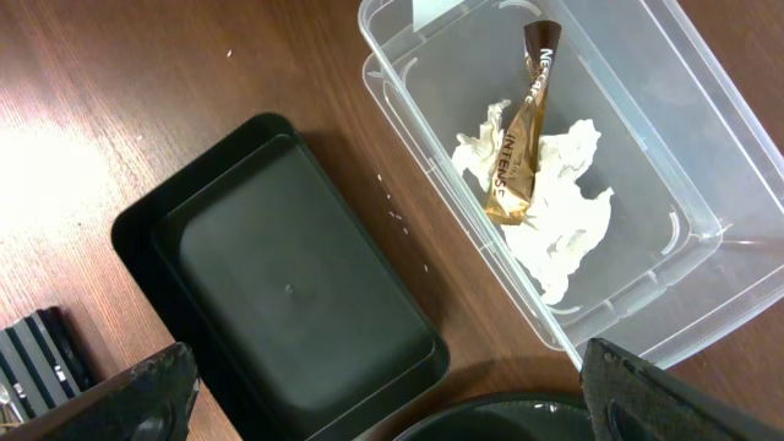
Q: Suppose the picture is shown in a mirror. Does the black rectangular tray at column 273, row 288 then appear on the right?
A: yes
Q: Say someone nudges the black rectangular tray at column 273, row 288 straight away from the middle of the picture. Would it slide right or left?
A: left
